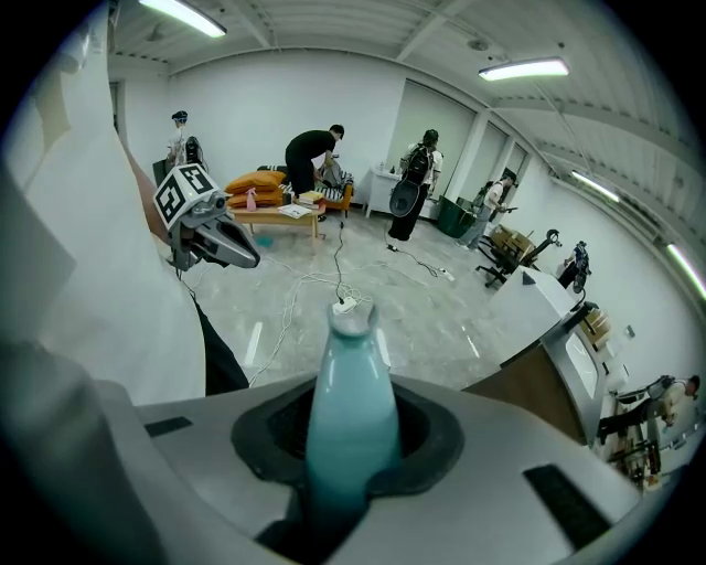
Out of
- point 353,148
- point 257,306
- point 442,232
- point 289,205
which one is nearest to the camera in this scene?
point 257,306

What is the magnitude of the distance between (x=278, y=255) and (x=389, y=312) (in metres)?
1.25

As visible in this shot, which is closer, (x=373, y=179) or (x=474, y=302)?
(x=474, y=302)

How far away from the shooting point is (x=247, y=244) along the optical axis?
0.801 feet

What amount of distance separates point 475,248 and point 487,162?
1.98 m

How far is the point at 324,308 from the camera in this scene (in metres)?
1.28

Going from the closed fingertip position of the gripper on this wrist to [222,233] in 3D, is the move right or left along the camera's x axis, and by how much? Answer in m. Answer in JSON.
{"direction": "left", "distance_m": 0.196}

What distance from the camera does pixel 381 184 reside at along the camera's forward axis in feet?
8.02

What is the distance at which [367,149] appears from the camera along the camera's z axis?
2.30 metres

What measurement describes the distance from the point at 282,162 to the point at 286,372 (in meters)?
3.07

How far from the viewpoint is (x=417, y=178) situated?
5.612 feet

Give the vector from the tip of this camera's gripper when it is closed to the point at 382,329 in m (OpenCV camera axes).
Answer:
(0.231, 0.250, 1.120)

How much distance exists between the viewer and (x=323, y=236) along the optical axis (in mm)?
2052

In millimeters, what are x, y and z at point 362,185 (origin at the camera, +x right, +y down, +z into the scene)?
(181, -1886, 2758)

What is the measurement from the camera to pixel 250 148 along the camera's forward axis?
201.2cm

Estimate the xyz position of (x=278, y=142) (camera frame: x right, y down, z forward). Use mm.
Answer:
(-1191, -2362, 2049)

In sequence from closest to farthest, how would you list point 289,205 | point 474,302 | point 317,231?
point 289,205, point 474,302, point 317,231

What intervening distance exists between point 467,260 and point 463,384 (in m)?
2.09

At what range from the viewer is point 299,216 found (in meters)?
1.34

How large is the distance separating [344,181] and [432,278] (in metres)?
1.90

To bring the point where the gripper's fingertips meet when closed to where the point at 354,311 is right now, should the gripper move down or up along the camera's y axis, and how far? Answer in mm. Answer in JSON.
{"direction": "down", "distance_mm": 125}

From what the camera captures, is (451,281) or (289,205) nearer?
(289,205)

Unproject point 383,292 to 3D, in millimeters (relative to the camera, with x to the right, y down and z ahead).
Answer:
(283, 35, 1511)

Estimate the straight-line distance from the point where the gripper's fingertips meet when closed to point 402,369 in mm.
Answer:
1091

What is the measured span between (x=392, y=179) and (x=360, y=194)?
0.70m

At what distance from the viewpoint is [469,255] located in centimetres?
255.6
